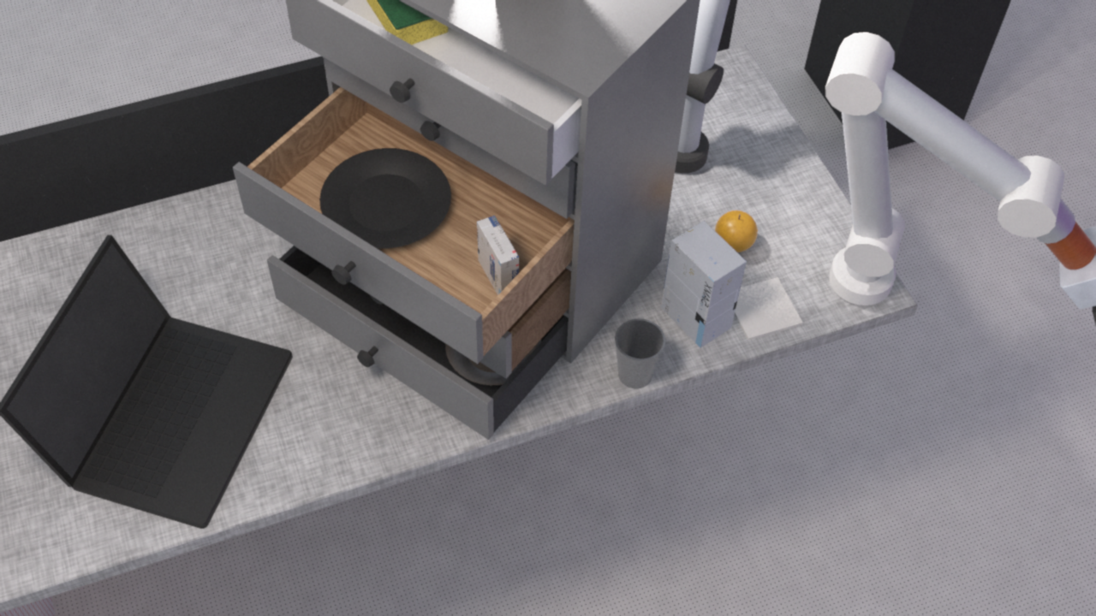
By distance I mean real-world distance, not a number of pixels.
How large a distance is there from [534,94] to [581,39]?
12.2cm

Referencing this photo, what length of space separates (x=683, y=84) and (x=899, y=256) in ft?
5.417

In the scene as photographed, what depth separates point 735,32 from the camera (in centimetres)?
375.0

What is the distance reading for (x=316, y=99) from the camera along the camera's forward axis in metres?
2.240

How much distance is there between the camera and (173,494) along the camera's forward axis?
73.74 inches

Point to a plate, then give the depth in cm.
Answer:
(387, 197), 189.7 cm

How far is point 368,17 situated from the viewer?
5.879ft

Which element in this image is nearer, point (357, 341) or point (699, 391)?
point (357, 341)

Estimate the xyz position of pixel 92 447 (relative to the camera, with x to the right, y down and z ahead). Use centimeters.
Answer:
(-63.9, 19.5, 191.0)

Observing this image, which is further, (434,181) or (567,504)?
(567,504)

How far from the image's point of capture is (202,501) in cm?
186.8

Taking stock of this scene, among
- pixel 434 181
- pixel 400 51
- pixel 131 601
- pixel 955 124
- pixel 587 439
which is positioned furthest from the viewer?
pixel 587 439

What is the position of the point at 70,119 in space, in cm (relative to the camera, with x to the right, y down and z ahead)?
(-73.9, -29.2, 210.4)

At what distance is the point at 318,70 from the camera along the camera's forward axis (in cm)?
219.1

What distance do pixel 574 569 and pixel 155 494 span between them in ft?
3.776

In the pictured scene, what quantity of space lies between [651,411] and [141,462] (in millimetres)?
1391

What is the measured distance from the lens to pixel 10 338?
6.662ft

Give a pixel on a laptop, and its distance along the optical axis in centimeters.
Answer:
(140,396), 196.3 centimeters

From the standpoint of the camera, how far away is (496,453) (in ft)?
9.735
